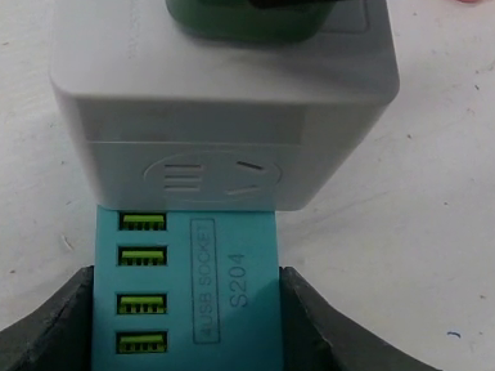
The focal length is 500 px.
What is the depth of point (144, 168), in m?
0.10
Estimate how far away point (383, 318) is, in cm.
17.1
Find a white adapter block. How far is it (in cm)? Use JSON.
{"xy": [215, 93], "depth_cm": 7.9}
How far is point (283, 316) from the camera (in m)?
0.13
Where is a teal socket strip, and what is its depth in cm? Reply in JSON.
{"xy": [190, 312], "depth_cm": 12.6}
